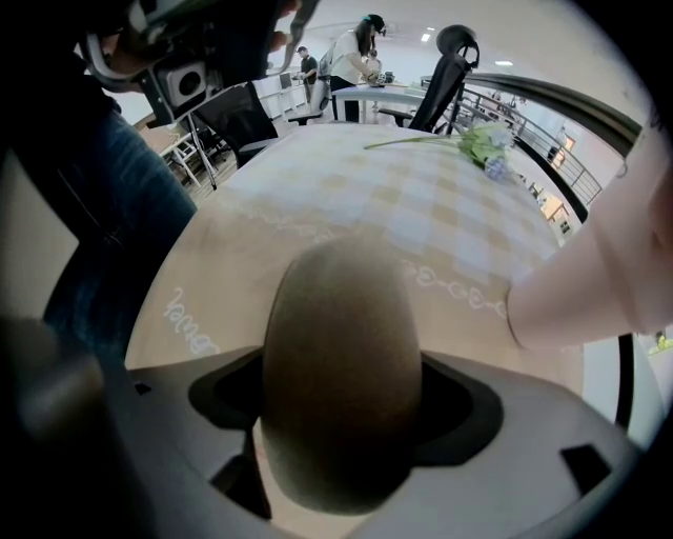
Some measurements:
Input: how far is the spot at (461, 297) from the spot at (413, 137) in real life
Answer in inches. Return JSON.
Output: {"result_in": 14.4}
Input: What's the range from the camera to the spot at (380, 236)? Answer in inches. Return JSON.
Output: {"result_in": 6.2}
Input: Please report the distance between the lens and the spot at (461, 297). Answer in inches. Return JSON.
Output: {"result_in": 4.8}
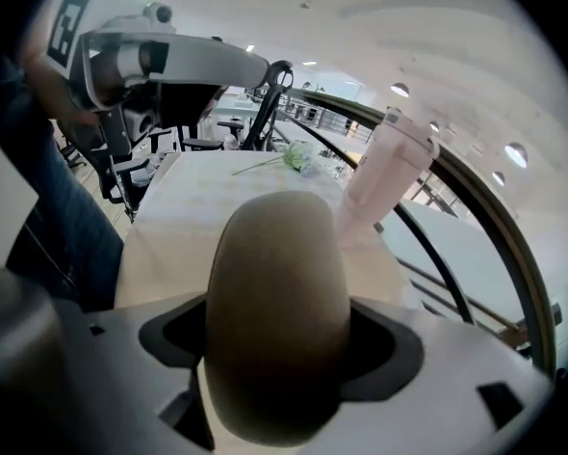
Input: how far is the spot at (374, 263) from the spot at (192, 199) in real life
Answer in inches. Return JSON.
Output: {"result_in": 18.5}
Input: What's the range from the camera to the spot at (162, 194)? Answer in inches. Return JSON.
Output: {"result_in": 11.2}
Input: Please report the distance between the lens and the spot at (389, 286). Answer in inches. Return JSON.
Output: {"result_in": 11.4}
